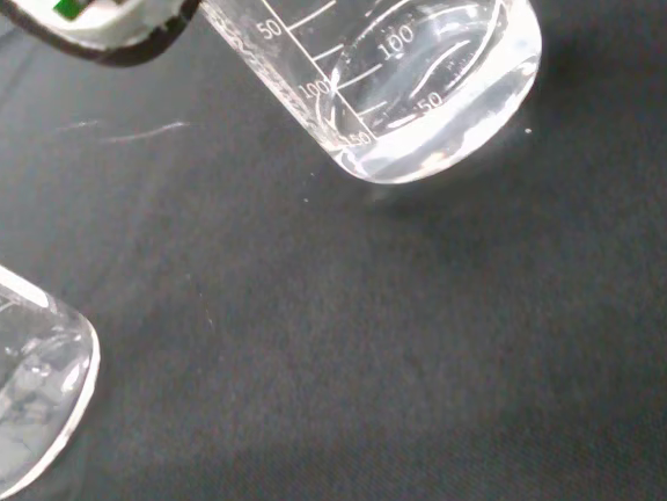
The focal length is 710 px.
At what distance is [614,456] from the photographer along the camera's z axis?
11.3 cm

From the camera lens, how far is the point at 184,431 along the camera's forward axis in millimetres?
179

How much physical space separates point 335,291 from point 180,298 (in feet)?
0.205

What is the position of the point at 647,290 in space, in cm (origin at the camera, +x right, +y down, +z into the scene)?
(5.6, 0.7, 12.7)

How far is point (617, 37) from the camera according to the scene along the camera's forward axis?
16.9cm

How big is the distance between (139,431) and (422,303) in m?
0.087

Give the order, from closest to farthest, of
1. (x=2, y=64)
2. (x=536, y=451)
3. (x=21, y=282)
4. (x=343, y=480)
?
(x=536, y=451)
(x=343, y=480)
(x=21, y=282)
(x=2, y=64)

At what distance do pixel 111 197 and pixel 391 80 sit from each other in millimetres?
164

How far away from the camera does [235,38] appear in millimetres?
162

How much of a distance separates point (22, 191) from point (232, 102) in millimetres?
146

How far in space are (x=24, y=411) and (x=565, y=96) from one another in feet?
0.554

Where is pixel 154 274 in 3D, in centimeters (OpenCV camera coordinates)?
(-5.9, 0.8, 23.5)

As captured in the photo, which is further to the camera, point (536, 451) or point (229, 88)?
point (229, 88)

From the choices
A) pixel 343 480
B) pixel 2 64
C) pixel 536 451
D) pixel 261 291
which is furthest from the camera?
pixel 2 64

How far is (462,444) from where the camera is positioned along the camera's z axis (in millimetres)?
131

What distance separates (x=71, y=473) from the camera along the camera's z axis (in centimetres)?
19.7

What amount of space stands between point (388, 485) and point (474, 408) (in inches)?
0.86

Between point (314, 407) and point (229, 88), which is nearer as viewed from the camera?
point (314, 407)

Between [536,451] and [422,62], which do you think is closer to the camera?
[536,451]

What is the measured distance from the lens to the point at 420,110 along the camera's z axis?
0.169 m

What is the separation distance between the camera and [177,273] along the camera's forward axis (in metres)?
0.226

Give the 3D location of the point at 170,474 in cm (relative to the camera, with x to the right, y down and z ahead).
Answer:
(-4.0, 5.5, 17.3)

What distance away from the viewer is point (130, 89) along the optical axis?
0.353m
